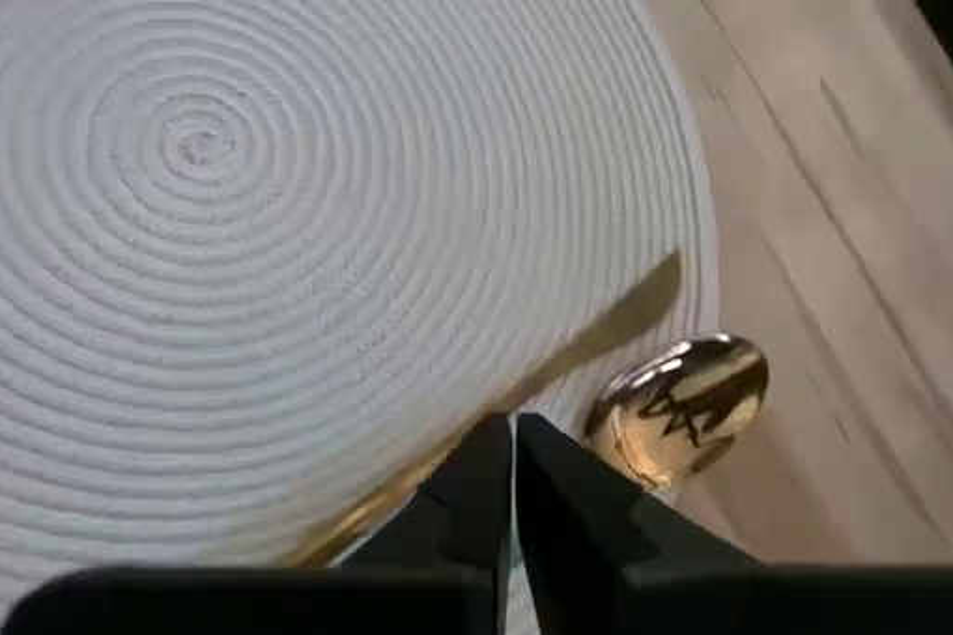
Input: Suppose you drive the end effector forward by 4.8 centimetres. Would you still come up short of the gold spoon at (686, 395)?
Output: yes
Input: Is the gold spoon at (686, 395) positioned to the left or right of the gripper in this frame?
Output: right
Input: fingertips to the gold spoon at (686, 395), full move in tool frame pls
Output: right: 6.2 centimetres / down: 3.0 centimetres / forward: 8.1 centimetres
